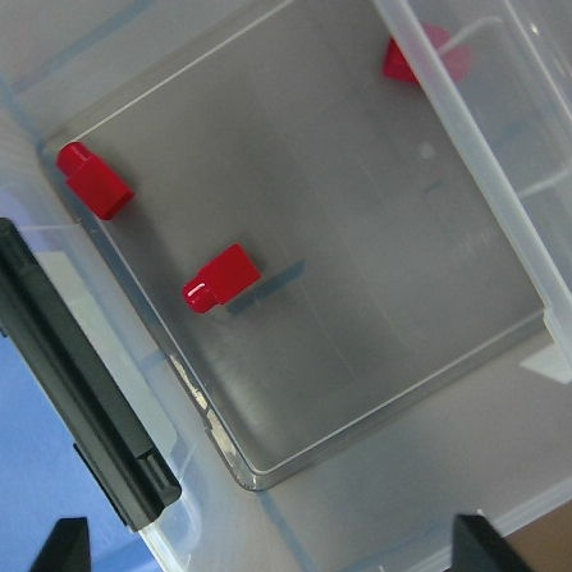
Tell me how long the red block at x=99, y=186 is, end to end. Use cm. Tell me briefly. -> The physical length of the red block at x=99, y=186 comes to roughly 6.1 centimetres.
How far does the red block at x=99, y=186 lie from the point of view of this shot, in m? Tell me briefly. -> The red block at x=99, y=186 lies at roughly 0.436 metres from the camera.
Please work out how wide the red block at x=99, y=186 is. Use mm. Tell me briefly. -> For the red block at x=99, y=186, the width is 31 millimetres.
